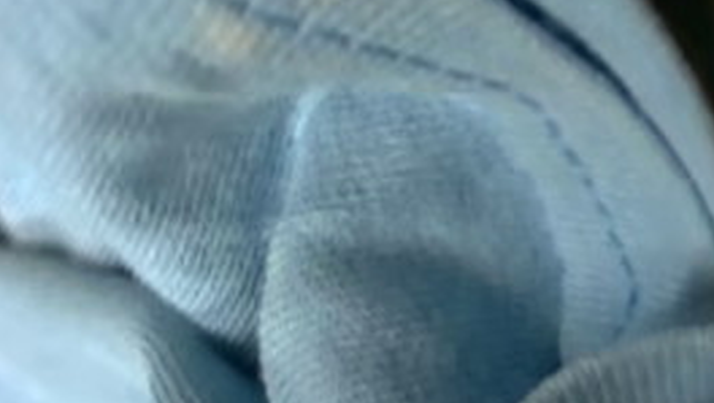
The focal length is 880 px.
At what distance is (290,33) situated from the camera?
0.252ft

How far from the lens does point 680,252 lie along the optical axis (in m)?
0.062

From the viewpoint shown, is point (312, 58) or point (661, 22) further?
point (312, 58)

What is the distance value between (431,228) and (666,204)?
24 millimetres

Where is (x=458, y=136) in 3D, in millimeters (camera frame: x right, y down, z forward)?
(9, -5, 74)

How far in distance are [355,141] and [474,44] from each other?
18 mm

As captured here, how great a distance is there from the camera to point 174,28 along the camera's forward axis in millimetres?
84

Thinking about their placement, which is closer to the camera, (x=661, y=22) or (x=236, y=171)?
(x=661, y=22)

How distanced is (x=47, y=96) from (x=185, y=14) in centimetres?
2.4

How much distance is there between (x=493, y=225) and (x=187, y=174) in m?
0.035

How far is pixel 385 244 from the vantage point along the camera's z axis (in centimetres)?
8.2

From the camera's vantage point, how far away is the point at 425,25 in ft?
0.223

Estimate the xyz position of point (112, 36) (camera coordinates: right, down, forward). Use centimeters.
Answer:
(-2.3, -1.6, 8.9)

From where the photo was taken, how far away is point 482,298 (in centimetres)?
7.8

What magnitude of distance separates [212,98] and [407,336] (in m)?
0.030

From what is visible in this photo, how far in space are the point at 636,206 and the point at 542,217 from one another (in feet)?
0.036

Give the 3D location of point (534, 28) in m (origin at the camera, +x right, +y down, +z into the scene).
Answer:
(0.013, -0.012, 0.061)

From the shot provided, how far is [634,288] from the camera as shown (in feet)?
0.219

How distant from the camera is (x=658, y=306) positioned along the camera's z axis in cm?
6.6

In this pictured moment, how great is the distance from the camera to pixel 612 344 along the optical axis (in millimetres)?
71
